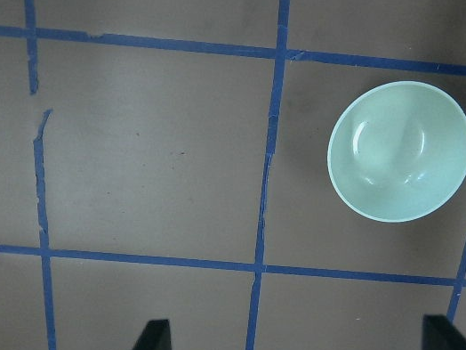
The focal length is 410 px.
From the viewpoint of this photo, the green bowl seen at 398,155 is 44 cm away.
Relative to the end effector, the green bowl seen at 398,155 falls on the right.
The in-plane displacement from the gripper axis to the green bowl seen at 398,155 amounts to 13 cm right and 5 cm up.
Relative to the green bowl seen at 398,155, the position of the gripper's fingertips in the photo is lower.
